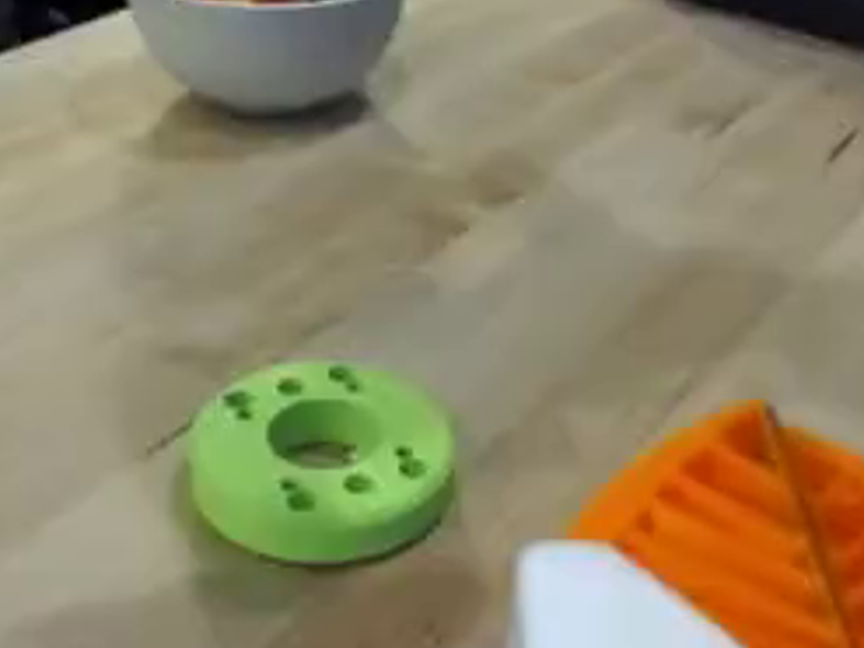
Q: check: width of the light green disc < 4.7 cm?
1) No
2) Yes
A: 1
Q: The white bowl — depth?
1) 37.7 cm
2) 164.7 cm
3) 100.8 cm
4) 61.6 cm
A: 4
Q: Q: distance between the white bowl at (271, 57) and the light green disc at (316, 439)?
1) 83.6 cm
2) 25.3 cm
3) 56.2 cm
4) 37.7 cm
A: 2
